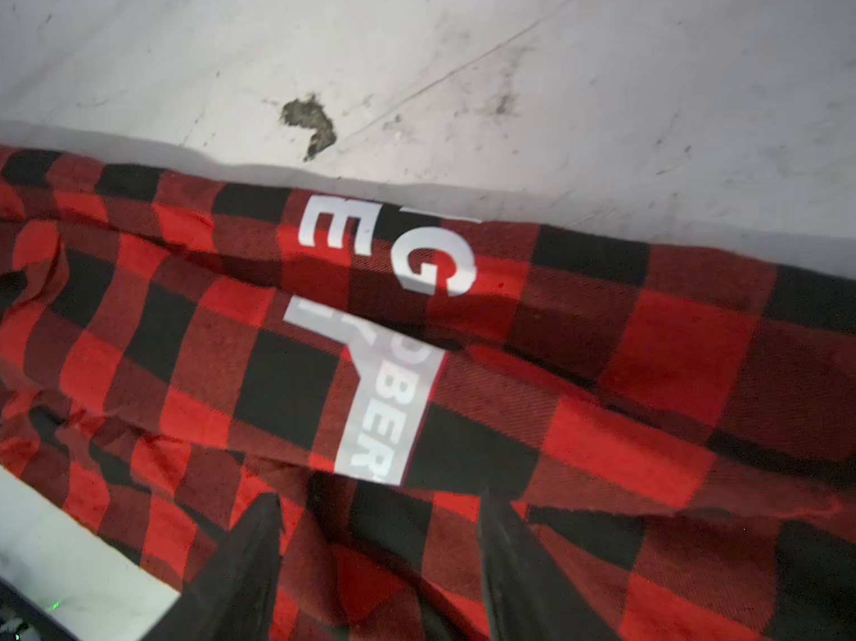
Aligning the claw with the dark scrap in the gripper frame takes three centimetres left and eight centimetres up.
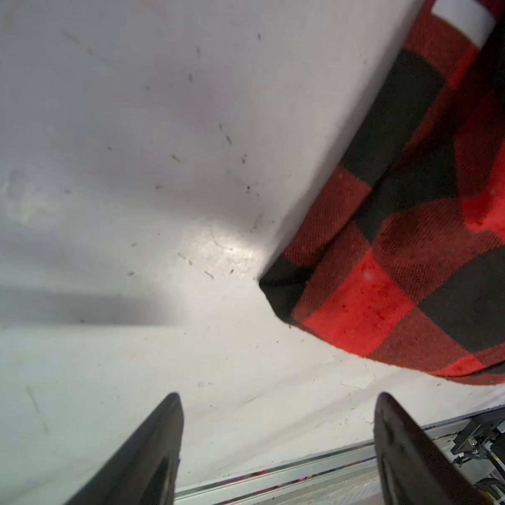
Aligning the claw with the shirt near (497, 219) in the gripper frame takes seven centimetres right and six centimetres up.
